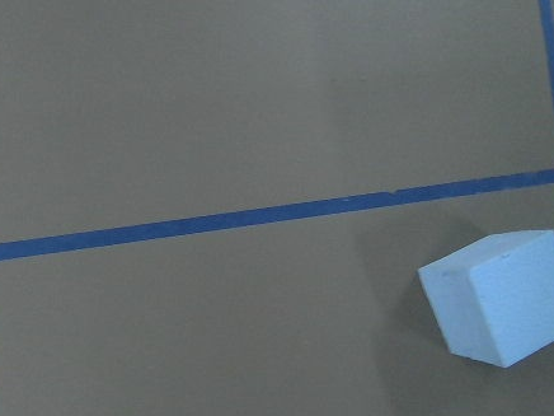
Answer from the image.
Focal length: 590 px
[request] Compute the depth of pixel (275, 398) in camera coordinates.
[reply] approx. 35.6 centimetres
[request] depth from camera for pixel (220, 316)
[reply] approx. 35.0 centimetres
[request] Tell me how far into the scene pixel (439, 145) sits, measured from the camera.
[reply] approx. 39.5 centimetres
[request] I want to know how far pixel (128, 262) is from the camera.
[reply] approx. 33.8 centimetres
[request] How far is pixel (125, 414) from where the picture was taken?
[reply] approx. 33.2 centimetres
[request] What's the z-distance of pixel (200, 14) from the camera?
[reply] approx. 35.8 centimetres
